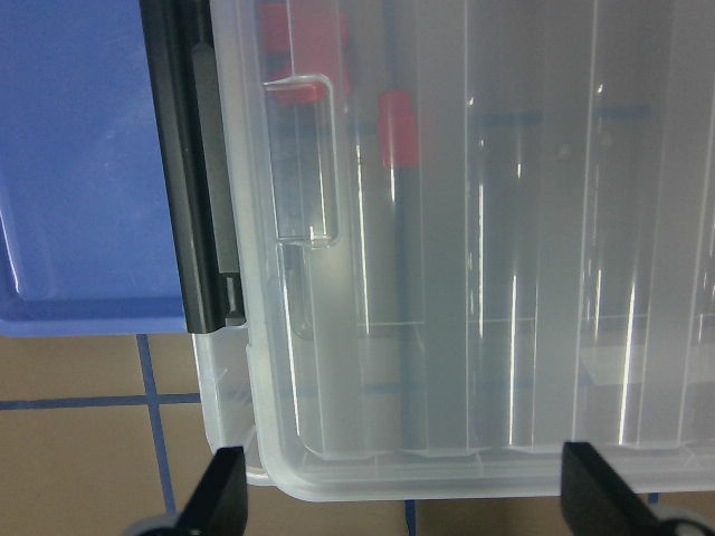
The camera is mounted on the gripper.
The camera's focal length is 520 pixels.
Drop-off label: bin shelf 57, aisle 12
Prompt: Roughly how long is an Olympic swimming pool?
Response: 50 metres

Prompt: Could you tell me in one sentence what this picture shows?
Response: A clear, ridged plastic container with red items dimly visible through it sits beside a blue plastic piece with a black edge, on a tan surface marked with blue lines, with two dark gripper fingers at the bottom.

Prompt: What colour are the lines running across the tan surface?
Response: The lines are blue.

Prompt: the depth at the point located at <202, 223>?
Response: 26.8 centimetres.

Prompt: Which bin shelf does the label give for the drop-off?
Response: Bin shelf 57

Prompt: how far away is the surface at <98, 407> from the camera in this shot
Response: 49.2 centimetres.

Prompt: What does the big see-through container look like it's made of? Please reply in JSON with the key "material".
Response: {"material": "plastic"}

